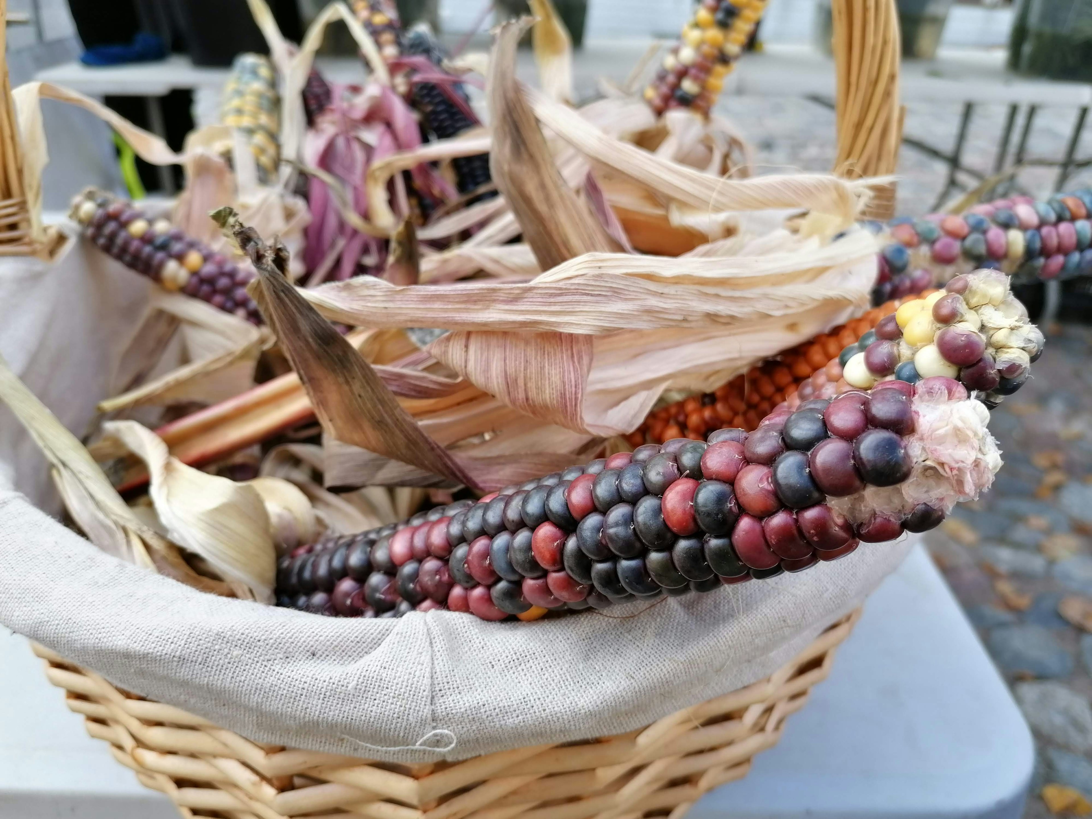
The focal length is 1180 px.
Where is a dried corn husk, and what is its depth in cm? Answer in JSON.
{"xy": [208, 514], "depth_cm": 30.5}
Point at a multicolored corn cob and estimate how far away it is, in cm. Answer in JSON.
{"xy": [709, 488], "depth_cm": 23.3}
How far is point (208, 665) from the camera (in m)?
0.253
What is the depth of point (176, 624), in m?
0.256
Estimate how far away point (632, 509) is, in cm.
24.7
